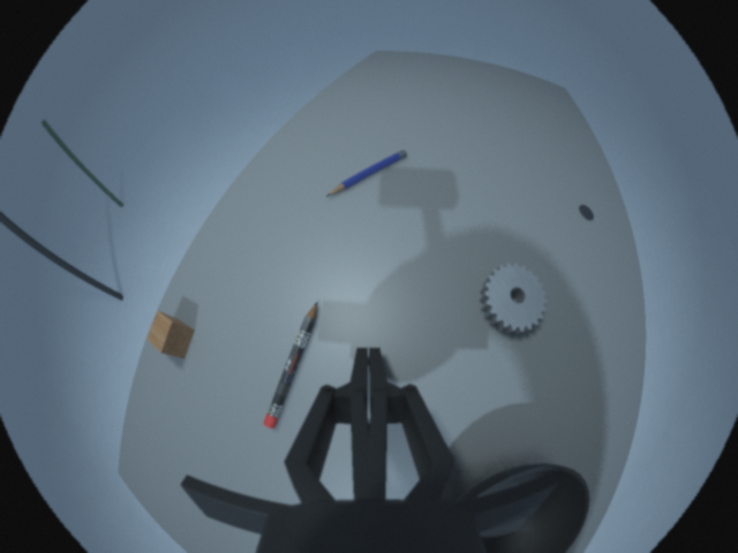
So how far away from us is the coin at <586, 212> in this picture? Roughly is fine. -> 0.20 m
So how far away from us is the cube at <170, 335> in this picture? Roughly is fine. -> 0.17 m
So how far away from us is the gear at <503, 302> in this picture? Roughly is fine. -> 0.16 m
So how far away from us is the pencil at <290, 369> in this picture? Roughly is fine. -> 0.17 m
